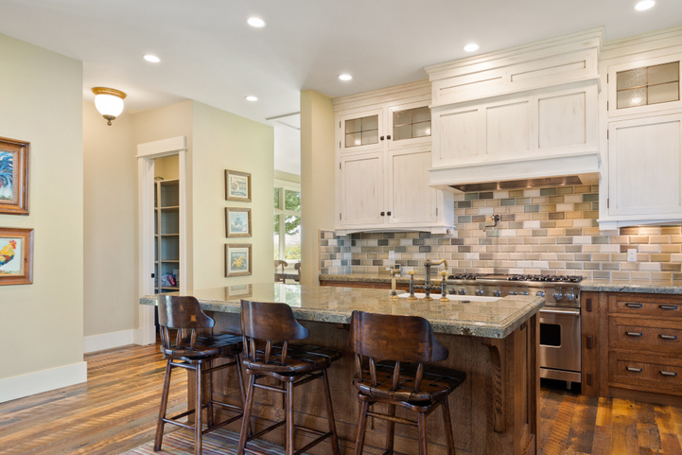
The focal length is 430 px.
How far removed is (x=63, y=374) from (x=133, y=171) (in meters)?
2.69

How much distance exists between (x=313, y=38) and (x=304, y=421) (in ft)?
9.57

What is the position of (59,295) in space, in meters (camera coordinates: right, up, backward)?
(-2.46, -0.62, -4.15)

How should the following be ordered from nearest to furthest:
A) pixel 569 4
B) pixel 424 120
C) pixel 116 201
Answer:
1. pixel 569 4
2. pixel 424 120
3. pixel 116 201

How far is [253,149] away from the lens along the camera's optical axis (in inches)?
239

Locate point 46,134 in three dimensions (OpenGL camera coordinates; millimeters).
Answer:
(-2509, 791, -4141)

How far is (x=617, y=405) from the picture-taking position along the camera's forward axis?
294cm

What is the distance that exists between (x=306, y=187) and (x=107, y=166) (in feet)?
8.49

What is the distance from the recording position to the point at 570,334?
10.6ft

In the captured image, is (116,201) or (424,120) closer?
(424,120)

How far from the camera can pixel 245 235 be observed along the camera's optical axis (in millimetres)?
5882

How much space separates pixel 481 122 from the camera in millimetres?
3797

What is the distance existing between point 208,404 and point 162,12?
276 centimetres

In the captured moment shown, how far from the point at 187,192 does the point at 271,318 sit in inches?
141

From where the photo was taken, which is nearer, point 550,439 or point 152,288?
point 550,439

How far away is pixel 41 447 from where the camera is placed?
2.80 meters

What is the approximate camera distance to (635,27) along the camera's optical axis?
316 cm

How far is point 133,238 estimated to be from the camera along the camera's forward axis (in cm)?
583

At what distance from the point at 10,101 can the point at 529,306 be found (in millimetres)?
4309

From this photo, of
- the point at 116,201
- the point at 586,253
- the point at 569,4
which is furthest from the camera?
the point at 116,201

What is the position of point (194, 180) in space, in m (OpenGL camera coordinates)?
(-1.64, 0.53, -5.24)

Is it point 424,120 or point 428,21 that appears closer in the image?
point 428,21

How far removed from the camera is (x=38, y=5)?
3410 mm
